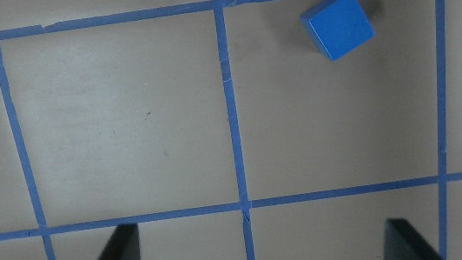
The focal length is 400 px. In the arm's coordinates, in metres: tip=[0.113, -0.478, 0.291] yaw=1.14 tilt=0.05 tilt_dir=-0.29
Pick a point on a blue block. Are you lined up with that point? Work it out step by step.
Blue block: pixel (338, 25)
Going straight down, the gripper lands at: (238, 93)
Error right in the image ≈ 0.096 m
Error up in the image ≈ 0.074 m
Image right, in the arm's axes = (cos(yaw), sin(yaw)) = (cos(1.14), sin(1.14)) = (0.418, 0.909)
Image up, in the arm's axes = (-sin(yaw), cos(yaw)) = (-0.909, 0.418)
Move = error right * image right + error up * image up = 0.096 * (0.418, 0.909) + 0.074 * (-0.909, 0.418) = (-0.027, 0.118) m
Goal = tip + move = (0.113, -0.478) + (-0.027, 0.118) = (0.086, -0.360) m
Length of the move = sqrt((-0.027)^2 + 0.118^2) = 0.121 m
Lined up (within 0.02 m)? 0.121 >= 0.02, so no
